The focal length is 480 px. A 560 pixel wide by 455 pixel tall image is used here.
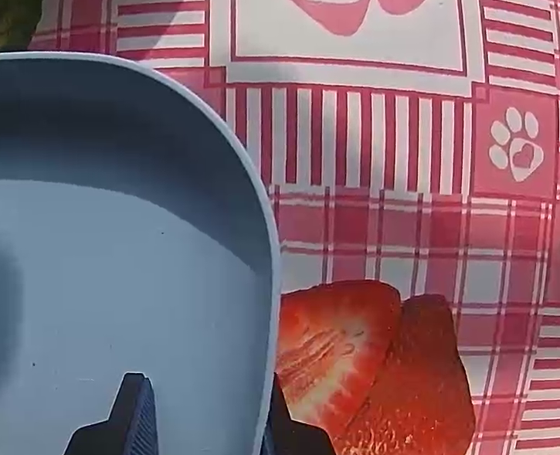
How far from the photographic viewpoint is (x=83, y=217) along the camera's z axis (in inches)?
5.02

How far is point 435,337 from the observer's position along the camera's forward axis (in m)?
0.154

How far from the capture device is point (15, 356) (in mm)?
136

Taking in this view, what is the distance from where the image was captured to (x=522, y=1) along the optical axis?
135mm

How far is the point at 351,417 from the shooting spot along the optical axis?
15.3 centimetres

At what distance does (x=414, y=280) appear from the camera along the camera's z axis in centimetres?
15.0

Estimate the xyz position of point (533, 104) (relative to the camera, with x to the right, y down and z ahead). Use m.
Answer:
(0.087, -0.042, 0.142)

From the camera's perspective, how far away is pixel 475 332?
0.505ft

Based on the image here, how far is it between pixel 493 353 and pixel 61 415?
151 millimetres

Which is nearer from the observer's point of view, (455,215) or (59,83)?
(59,83)

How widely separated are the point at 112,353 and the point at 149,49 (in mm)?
93

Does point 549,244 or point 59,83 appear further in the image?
point 549,244

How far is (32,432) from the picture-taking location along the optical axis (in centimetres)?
13.6

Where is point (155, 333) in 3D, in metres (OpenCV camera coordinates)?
(-0.035, 0.030, 0.131)

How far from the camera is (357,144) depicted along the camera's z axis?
141 mm

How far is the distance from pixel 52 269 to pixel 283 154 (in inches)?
3.04

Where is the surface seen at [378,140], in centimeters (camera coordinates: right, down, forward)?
(3.0, -2.6, 14.1)

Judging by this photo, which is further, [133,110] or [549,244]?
[549,244]

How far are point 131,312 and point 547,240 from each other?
5.54 inches

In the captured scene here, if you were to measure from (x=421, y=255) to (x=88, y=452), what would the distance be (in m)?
0.112
